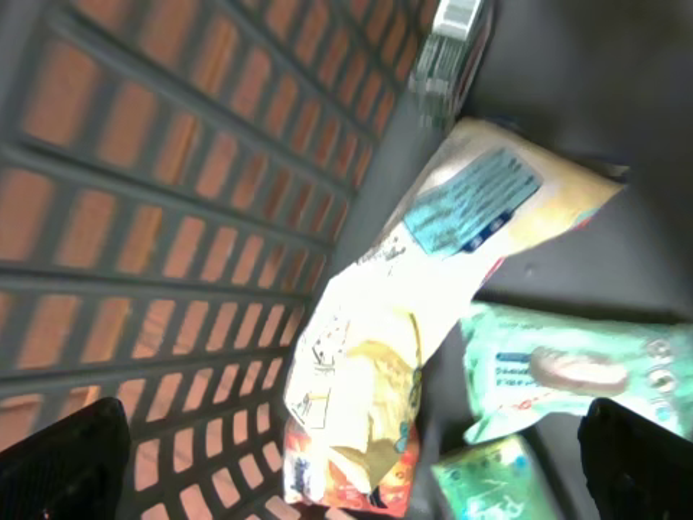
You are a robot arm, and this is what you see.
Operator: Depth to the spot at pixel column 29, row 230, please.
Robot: around 13.6 cm
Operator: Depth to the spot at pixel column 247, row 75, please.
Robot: around 18.5 cm
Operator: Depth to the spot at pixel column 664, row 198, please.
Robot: around 25.4 cm
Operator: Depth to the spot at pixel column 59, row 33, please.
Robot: around 12.2 cm
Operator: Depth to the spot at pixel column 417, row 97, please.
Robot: around 27.1 cm
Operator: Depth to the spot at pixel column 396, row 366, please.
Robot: around 22.5 cm
